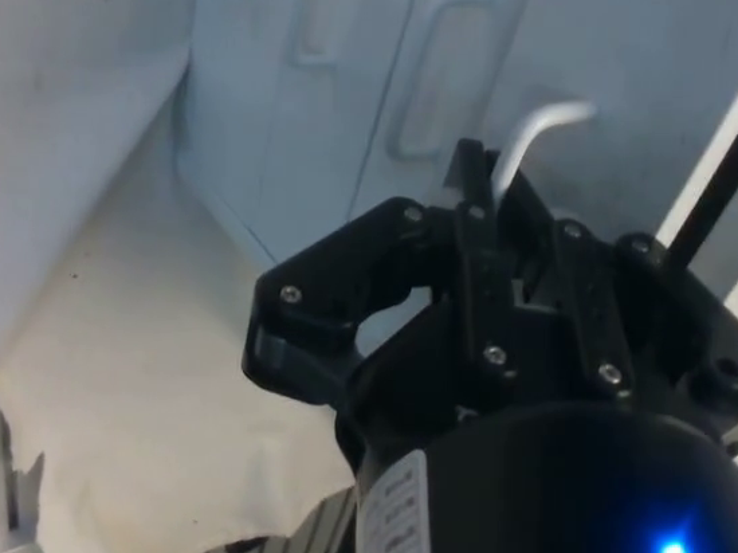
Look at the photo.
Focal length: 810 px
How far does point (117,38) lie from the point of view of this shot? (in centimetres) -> 45.6 centimetres
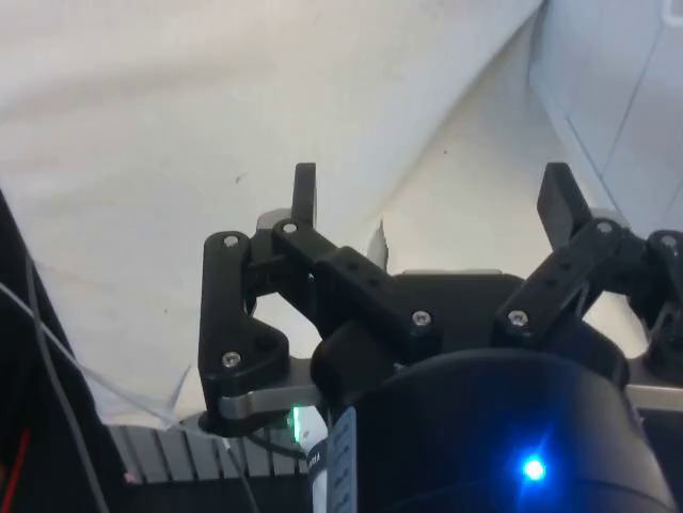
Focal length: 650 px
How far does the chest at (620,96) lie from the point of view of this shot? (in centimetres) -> 40.9 centimetres
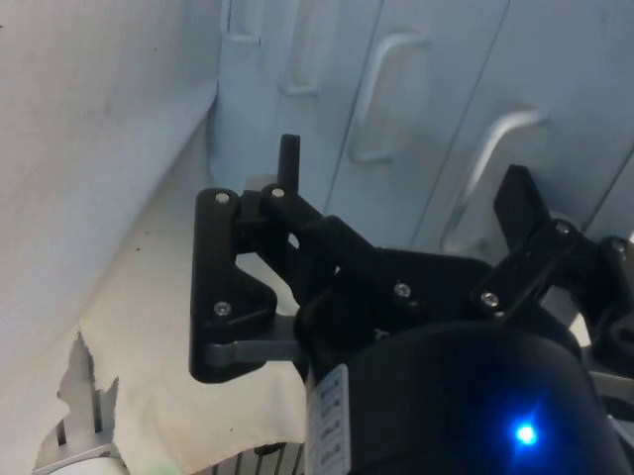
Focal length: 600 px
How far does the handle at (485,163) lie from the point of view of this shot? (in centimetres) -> 24.8 centimetres
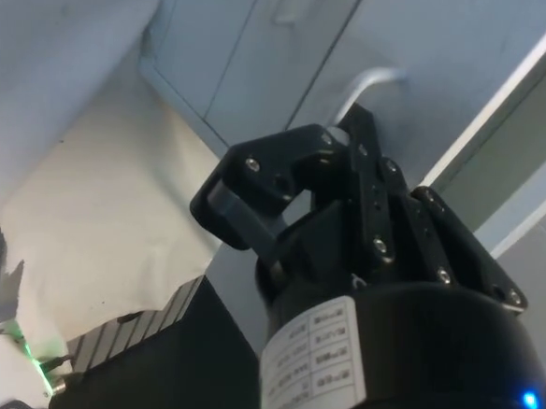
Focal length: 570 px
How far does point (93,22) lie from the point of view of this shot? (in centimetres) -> 46.2 centimetres
